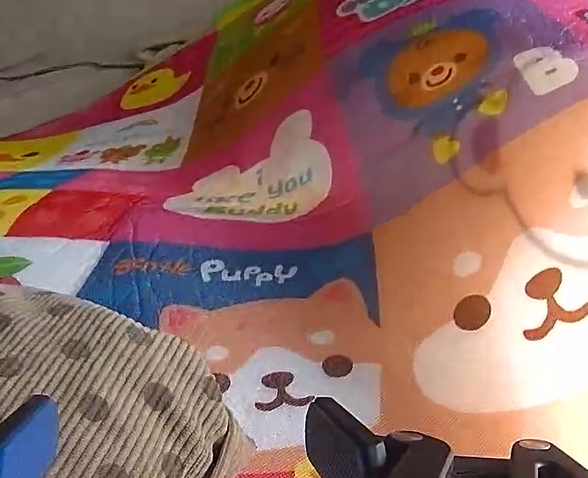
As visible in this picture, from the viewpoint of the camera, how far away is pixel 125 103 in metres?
0.824

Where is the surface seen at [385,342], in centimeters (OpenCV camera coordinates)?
(5.1, 5.5, 31.2)

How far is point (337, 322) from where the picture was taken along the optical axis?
1.086ft

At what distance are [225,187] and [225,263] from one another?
0.458 ft

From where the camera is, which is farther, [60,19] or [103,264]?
[60,19]

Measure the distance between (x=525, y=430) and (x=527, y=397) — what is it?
0.017m

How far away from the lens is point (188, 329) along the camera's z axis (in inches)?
12.91

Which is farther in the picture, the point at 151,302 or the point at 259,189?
the point at 259,189

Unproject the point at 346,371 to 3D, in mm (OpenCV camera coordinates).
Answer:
(28, 68, 298)

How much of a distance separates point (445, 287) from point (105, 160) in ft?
1.472

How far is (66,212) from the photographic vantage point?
17.72 inches

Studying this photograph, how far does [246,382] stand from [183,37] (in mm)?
974

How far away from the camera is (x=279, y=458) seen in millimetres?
249

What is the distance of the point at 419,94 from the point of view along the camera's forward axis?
409 millimetres

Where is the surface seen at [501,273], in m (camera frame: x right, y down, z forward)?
(0.114, 0.017, 0.303)

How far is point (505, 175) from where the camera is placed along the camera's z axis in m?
0.331

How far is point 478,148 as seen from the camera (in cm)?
35.5

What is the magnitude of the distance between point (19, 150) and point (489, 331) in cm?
67.9

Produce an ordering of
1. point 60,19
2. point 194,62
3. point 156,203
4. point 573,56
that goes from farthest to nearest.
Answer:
point 60,19
point 194,62
point 156,203
point 573,56

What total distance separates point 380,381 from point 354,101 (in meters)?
0.249

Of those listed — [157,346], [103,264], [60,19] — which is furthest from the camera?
[60,19]

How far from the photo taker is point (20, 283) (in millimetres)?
366

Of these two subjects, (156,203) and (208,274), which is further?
(156,203)
